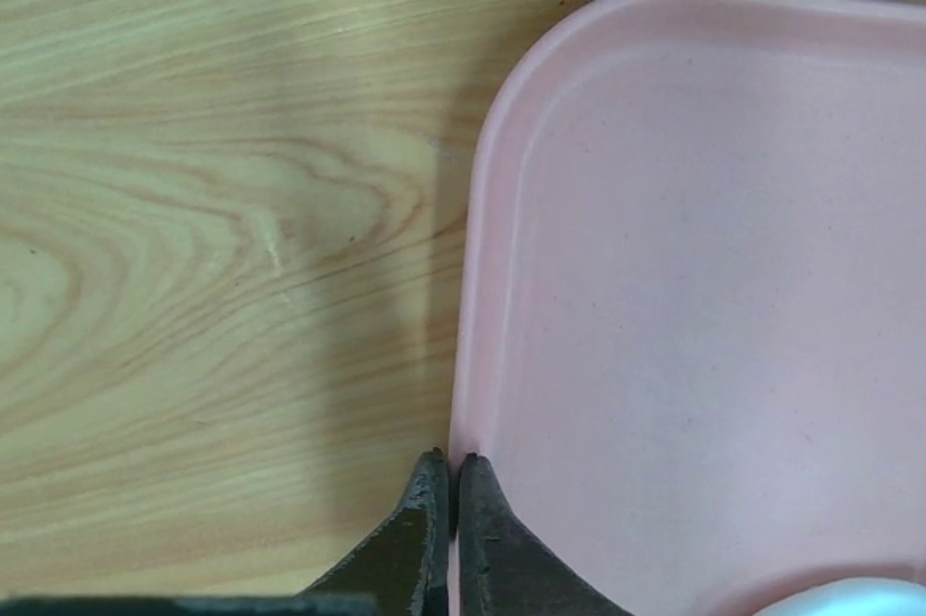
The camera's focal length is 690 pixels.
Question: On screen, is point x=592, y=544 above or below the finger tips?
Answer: Point x=592, y=544 appears below the finger tips in the picture.

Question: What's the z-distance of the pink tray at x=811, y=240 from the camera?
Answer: It's about 13.9cm away.

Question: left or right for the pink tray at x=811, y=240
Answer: Should be right.

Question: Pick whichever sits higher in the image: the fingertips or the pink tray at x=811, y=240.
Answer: The pink tray at x=811, y=240 is higher in the image.

